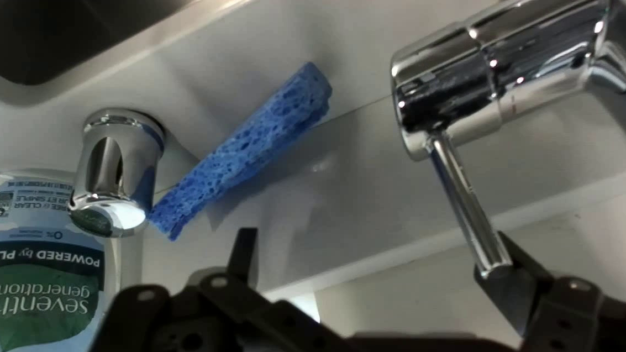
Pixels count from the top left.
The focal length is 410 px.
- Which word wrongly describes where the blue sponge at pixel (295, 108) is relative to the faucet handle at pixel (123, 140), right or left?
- Left
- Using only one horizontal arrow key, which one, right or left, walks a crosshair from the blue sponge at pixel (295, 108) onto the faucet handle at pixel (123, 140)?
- Left
